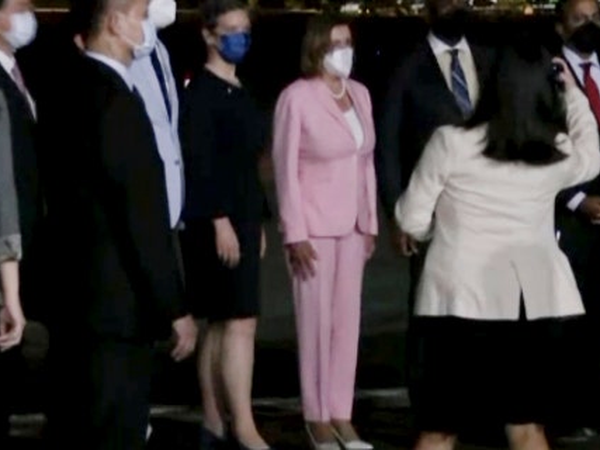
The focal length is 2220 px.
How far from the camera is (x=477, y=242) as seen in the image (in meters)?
7.74

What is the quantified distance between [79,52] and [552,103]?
5.59 feet

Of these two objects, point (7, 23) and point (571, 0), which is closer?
point (7, 23)

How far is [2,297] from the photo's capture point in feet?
22.8

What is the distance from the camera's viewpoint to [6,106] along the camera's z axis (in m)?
7.13

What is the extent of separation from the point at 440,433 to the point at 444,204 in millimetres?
807

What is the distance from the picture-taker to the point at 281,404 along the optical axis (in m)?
10.7

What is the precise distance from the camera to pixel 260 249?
9.32 m

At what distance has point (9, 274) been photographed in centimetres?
696

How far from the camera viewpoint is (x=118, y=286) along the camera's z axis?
23.1ft

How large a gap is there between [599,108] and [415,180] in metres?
2.16

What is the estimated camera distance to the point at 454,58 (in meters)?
9.65

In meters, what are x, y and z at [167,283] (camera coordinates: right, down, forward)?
(-0.42, 0.18, 6.99)

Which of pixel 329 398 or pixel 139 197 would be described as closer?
pixel 139 197

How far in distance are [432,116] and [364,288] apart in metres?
5.38

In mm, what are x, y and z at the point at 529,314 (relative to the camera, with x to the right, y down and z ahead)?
(803, 313, 7768)

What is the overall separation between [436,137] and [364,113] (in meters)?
1.84

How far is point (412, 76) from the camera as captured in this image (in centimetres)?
955

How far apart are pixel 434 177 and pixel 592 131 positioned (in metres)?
0.74

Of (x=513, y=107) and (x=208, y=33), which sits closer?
(x=513, y=107)

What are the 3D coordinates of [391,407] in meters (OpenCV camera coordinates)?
(0.44, 0.87, 10.63)
